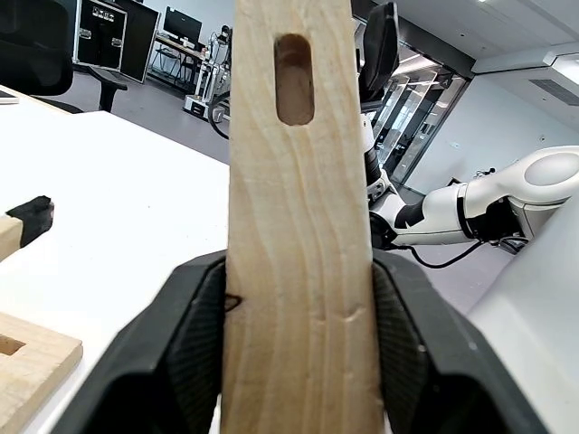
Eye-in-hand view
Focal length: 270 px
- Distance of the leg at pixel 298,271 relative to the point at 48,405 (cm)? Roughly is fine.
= 25
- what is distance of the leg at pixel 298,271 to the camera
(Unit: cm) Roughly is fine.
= 8
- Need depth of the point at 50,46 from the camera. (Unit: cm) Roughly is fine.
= 119
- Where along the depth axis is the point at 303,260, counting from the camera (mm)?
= 78
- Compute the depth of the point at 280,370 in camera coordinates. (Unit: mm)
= 72
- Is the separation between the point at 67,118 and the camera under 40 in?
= yes
